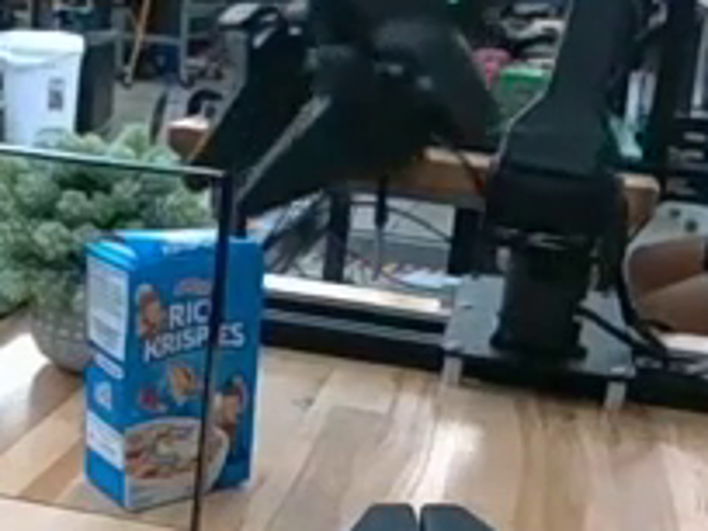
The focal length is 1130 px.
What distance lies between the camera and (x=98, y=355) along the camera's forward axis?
528 mm

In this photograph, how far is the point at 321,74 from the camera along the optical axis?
476mm

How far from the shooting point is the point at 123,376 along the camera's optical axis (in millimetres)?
512

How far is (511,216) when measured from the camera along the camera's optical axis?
0.74 metres

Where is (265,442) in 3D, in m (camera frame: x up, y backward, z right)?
(-0.100, -0.624, -0.050)

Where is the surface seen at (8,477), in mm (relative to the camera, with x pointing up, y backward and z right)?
(-106, -550, -173)

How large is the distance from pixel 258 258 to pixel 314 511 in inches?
5.03

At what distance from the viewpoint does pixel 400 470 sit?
0.61 metres

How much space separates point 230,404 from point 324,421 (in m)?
0.12

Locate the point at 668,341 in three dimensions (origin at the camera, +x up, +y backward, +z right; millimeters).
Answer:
(-57, -823, 228)

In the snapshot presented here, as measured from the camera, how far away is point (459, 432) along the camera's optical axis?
2.204 ft

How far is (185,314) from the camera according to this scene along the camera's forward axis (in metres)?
0.52

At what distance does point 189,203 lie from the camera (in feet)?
2.23

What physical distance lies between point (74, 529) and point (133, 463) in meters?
0.11

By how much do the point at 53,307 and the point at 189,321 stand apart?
16.2 cm

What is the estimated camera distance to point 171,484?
53.8 cm
